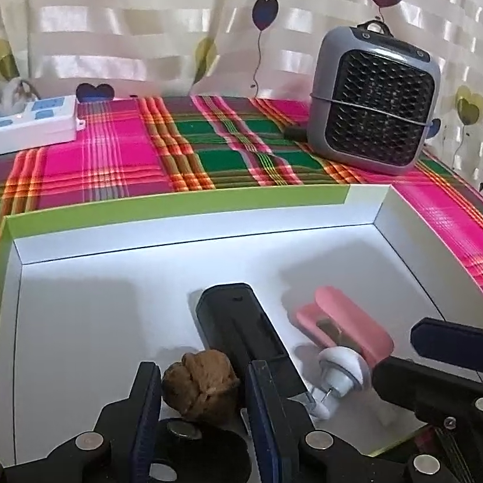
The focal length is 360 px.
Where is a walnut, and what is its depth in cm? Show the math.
Location: (199, 388)
Edge pixels: (200, 422), (202, 350)
Apparent size = sqrt((202 - 200)^2 + (422 - 350)^2) = 72 px
Physical size ≈ 2.6 cm
Depth = focal length * physical size / apparent size = 360 * 2.6 / 72 = 13.0 cm
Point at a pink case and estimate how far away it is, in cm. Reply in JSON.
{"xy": [344, 325], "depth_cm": 14.7}
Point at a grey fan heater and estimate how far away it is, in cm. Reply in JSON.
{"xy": [370, 101], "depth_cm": 26.3}
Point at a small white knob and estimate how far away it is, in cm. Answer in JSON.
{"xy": [334, 373], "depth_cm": 13.7}
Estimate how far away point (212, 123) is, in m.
0.35
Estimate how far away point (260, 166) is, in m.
0.29
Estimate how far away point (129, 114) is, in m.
0.36
